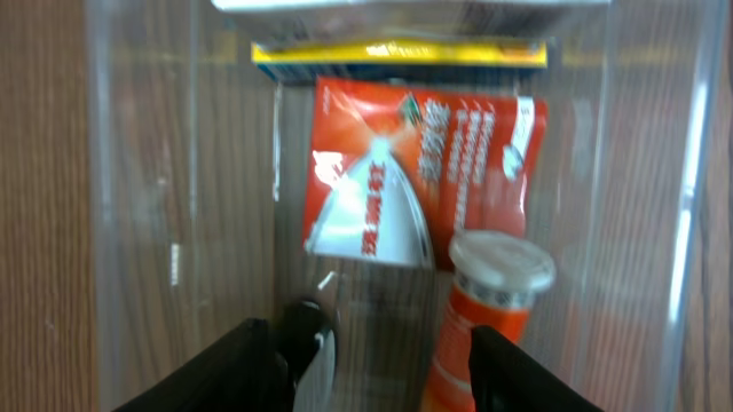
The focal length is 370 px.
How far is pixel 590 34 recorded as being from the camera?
0.533ft

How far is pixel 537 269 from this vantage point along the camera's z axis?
118mm

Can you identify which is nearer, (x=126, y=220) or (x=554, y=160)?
(x=554, y=160)

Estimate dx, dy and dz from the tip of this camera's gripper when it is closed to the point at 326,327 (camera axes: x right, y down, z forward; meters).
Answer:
(-0.019, 0.025, 0.087)

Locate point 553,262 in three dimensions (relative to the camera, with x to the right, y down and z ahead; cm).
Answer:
(8.8, 2.6, 17.5)

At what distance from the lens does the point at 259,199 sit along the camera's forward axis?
0.187m

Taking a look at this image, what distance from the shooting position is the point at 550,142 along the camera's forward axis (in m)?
0.169

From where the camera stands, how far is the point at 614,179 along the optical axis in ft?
0.552

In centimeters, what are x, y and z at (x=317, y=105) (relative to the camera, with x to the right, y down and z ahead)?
(-1.9, -3.9, 14.4)

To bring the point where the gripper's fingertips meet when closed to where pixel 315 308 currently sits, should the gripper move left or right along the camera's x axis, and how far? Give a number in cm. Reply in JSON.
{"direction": "left", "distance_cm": 2.6}

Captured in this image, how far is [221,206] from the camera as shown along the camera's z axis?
0.622 feet

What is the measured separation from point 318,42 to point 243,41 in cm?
6.4

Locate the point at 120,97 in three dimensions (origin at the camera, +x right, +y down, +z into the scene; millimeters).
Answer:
(-127, -56, 189)

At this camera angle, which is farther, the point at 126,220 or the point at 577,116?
the point at 126,220

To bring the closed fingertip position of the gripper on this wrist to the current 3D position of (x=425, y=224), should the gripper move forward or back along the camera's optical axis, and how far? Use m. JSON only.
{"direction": "forward", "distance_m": 0.050}

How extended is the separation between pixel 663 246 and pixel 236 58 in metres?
0.220

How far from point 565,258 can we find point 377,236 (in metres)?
0.094

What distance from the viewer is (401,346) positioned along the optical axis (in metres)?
0.187

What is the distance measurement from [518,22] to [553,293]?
12.3 centimetres

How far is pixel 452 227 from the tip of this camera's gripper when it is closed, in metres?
0.065

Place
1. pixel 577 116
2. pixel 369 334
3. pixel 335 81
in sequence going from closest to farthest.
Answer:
pixel 335 81
pixel 577 116
pixel 369 334

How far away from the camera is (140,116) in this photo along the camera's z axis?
0.189 meters

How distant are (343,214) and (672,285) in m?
0.157

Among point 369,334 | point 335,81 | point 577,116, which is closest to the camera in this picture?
point 335,81

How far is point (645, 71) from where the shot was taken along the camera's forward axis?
0.531 feet

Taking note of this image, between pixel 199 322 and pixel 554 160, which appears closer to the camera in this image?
pixel 554 160

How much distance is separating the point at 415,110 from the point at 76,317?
216 mm
